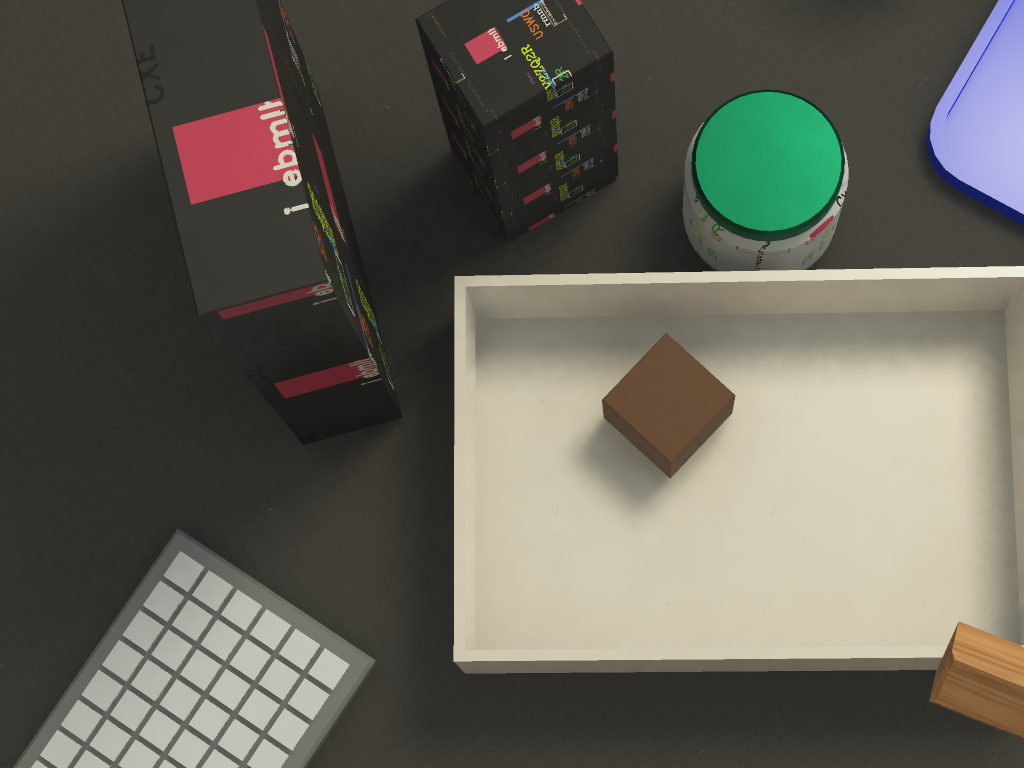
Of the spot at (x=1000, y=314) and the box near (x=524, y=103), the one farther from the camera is the spot at (x=1000, y=314).
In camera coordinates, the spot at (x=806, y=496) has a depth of 1.22 m.
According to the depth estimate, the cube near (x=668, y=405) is 1.18 m from the camera.
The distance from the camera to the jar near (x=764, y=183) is 1.16 m.
